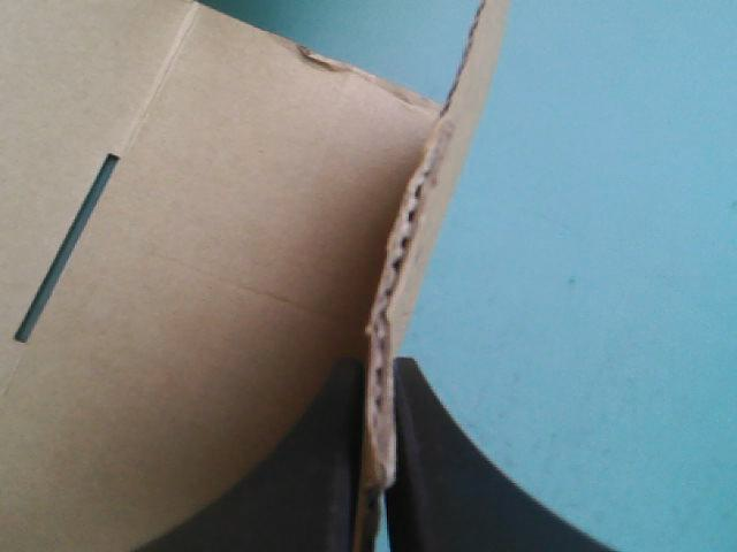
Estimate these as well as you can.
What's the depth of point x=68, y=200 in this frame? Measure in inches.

Around 7 in.

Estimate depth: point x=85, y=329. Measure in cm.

Looks like 17 cm.

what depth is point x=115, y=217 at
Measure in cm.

I'd say 18 cm.

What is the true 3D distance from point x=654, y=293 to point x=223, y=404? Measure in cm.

Best guess: 17 cm.

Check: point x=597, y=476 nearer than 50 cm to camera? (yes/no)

Yes

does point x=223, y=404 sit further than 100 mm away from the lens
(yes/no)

Yes

